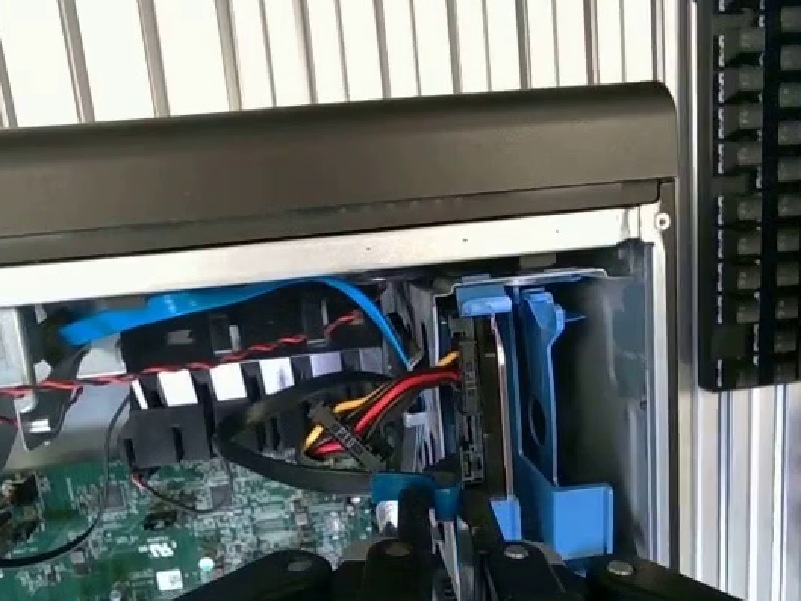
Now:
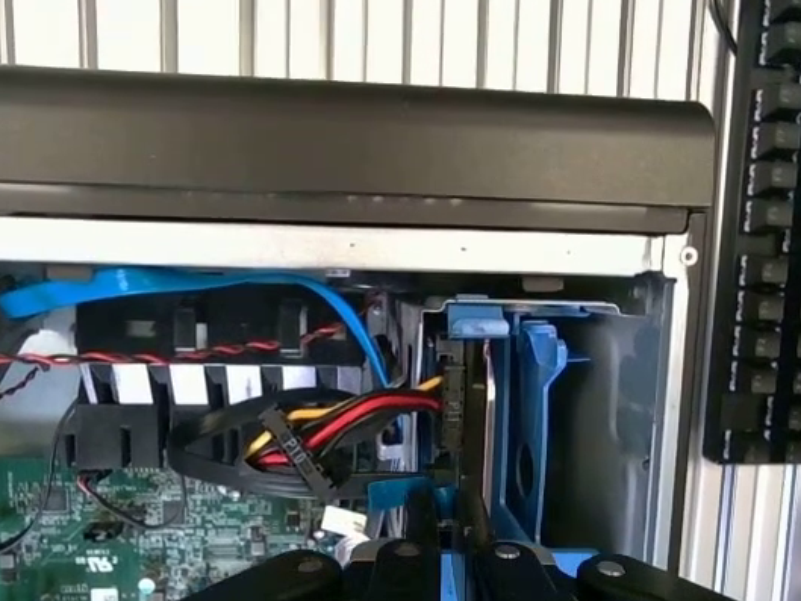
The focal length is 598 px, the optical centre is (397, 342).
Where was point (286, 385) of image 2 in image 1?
[315, 372]
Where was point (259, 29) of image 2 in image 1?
[238, 33]
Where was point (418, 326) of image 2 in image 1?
[432, 309]
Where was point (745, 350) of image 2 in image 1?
[729, 285]
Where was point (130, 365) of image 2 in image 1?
[176, 372]
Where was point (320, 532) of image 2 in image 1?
[357, 497]
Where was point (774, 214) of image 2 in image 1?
[744, 154]
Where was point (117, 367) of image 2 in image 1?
[163, 374]
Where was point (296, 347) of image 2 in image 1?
[321, 337]
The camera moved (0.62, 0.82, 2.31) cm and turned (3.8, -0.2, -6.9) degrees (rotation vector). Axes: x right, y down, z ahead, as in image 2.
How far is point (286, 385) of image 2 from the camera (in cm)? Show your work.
In image 1: (315, 372)
Lens distortion: small
With the camera's turn undone = (315, 372) rotated by (-3.8, 0.2, 6.9) degrees = (311, 402)
Parallax in x = 311 - 286 = 25 px
Pixels from centre = 311 - 397 = -86 px
Depth = (focal length * move right - pixels from centre * move ahead) / parallax = (598 * 0.62 - (-86) * 2.31) / 25 = (370.76 - (-198.66)) / 25 = 569.42 / 25 = 22.8 cm
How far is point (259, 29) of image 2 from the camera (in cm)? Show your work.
In image 1: (238, 33)
Lens distortion: small
With the camera's turn undone = (238, 33) rotated by (-3.8, 0.2, 6.9) degrees = (280, 66)
Parallax in y = 66 - 29 = 37 px
Pixels from centre = 66 - 342 = -276 px
Depth = (focal length * move down - pixels from centre * move ahead) / parallax = (598 * 0.82 - (-276) * 2.31) / 37 = (490.36 - (-637.56)) / 37 = 1127.92 / 37 = 30.5 cm
